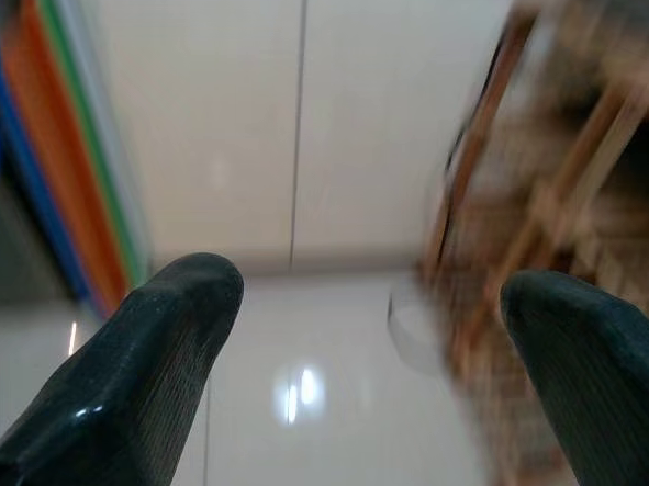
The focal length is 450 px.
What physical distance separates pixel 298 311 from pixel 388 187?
0.305 meters

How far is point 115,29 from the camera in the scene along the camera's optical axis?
0.583 metres

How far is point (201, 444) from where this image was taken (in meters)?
0.767

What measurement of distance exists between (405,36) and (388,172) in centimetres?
25.9

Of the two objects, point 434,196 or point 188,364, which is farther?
point 434,196

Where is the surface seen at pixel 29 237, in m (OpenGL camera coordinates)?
(-0.513, 0.009, -0.781)

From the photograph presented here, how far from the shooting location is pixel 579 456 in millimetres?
75

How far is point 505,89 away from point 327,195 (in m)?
0.358

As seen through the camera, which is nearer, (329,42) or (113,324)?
(113,324)

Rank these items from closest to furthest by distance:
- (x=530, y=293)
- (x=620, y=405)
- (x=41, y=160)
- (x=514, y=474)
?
1. (x=620, y=405)
2. (x=530, y=293)
3. (x=41, y=160)
4. (x=514, y=474)

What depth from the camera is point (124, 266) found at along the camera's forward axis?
870mm

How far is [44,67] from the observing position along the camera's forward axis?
1.806ft

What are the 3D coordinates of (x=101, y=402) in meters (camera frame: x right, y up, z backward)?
(-0.028, -0.020, -0.056)

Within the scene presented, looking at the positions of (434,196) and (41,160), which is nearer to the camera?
(41,160)

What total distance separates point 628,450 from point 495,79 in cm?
71.2

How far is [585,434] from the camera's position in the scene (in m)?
0.073

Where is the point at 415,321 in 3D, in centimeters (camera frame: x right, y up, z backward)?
(18.5, -16.2, -90.7)

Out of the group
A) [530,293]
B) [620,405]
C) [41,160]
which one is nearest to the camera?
[620,405]

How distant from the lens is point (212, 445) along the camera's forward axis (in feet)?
2.520

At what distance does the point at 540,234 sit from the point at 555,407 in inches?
21.89

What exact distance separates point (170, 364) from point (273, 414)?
789mm

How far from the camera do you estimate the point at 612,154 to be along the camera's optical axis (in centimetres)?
45.9

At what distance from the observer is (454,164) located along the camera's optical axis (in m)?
0.824
